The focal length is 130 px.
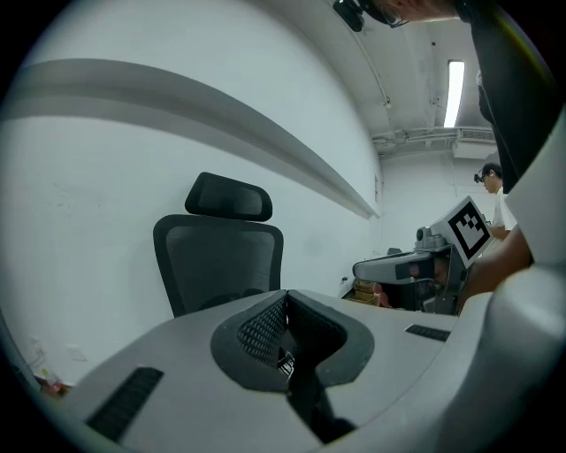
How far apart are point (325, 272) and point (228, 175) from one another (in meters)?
1.077

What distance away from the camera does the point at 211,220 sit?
0.436m

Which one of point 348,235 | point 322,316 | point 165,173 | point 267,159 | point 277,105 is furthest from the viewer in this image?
point 348,235

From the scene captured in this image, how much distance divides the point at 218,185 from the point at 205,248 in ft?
0.768

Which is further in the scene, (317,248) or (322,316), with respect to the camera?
(317,248)

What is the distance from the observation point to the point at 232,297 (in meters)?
0.454

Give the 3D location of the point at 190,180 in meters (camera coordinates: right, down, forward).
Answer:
(-0.344, -0.167, 0.422)

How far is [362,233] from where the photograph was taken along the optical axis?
73.29 inches

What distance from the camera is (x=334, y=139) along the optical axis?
0.877m

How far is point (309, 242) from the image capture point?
3.128 ft

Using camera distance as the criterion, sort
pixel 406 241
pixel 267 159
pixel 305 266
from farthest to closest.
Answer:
pixel 406 241 → pixel 305 266 → pixel 267 159

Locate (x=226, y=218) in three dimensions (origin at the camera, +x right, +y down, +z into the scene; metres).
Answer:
(-0.218, -0.031, 0.488)

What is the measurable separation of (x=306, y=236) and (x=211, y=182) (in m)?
0.685

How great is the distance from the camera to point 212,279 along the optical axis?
413 mm

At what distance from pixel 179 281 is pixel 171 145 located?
0.471m

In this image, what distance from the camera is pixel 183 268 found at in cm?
34.8

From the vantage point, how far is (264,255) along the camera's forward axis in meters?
0.578

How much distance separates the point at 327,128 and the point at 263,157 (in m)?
0.564

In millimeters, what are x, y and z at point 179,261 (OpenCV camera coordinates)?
(-318, 109, 343)

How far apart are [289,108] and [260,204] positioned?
50.9cm

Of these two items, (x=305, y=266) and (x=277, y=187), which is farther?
(x=305, y=266)

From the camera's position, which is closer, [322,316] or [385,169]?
[322,316]

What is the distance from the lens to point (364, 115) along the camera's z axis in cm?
155.1
